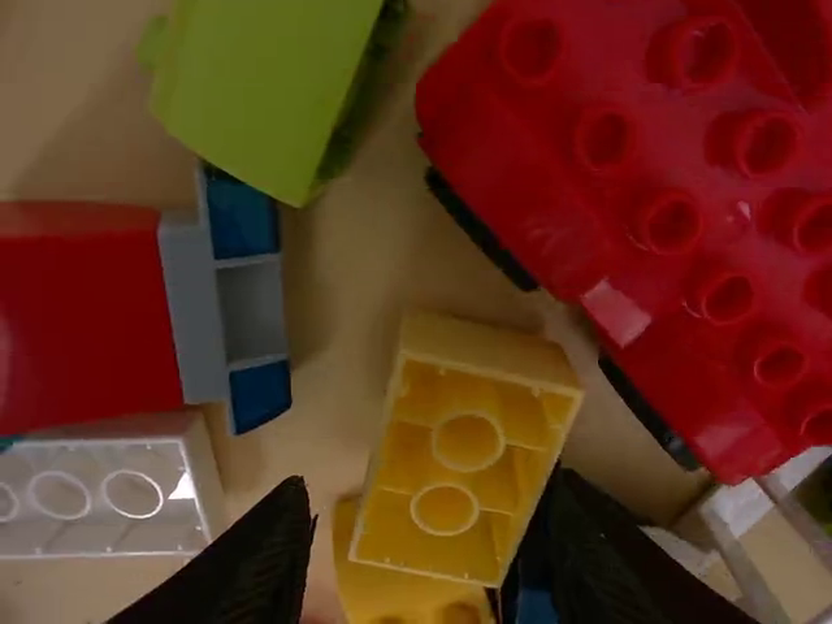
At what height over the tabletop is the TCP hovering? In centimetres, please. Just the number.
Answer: 2.4
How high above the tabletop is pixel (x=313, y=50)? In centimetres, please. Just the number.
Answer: 2.8
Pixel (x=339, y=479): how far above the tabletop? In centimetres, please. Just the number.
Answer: 0.0
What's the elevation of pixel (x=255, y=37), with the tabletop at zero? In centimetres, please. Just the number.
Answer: 2.7
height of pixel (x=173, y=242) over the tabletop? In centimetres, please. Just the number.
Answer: 1.9
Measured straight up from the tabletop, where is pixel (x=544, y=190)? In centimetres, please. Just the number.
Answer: 2.8
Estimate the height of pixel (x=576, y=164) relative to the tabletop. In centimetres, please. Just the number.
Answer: 2.8
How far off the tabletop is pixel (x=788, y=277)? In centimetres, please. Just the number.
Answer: 2.9
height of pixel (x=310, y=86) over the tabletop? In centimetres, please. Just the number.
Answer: 2.8
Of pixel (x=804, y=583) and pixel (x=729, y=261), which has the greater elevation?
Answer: pixel (x=729, y=261)
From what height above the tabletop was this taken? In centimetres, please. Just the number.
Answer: 9.8
